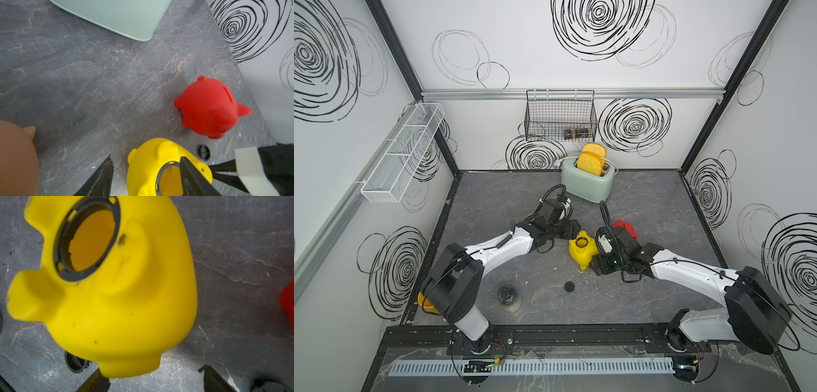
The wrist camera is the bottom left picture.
offset to the yellow rounded piggy bank at x=123, y=302, gripper frame (mm): 12 to the left, 65 up, 20 back
